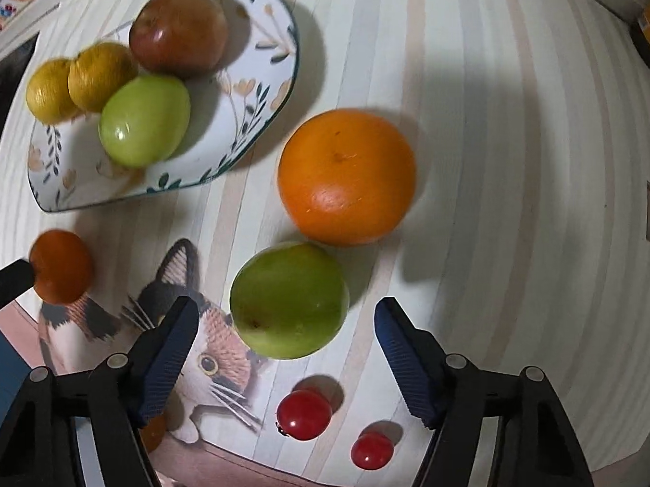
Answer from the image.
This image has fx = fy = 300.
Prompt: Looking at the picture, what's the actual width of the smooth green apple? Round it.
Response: 5 centimetres

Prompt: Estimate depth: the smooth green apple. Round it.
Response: 11 centimetres

